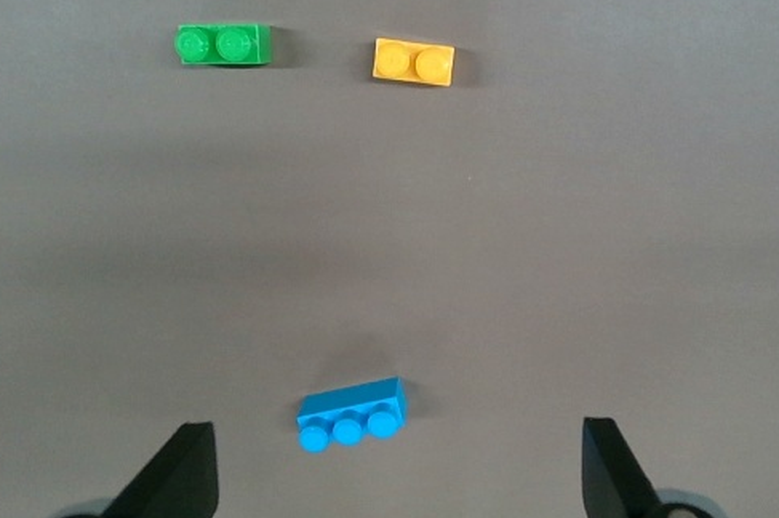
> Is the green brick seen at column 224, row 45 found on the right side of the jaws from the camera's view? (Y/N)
N
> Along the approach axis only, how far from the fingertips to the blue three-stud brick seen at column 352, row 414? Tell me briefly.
It's 386 mm.
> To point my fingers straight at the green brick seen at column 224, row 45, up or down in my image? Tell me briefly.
Up, toward the green brick seen at column 224, row 45.
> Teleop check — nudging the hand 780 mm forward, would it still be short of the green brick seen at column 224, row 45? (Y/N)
N
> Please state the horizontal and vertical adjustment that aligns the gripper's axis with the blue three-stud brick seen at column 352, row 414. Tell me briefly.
It's 72 mm left and 171 mm down.
